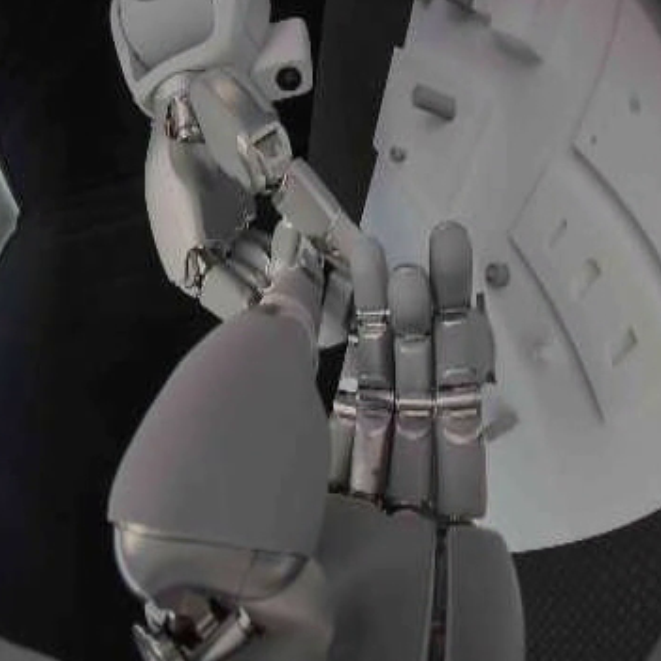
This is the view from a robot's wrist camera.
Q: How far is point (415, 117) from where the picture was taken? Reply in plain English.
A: It's roughly 0.217 m from the lens.
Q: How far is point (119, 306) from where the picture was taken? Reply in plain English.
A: It's roughly 0.721 m from the lens.
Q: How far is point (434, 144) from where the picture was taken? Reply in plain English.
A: It's roughly 0.204 m from the lens.
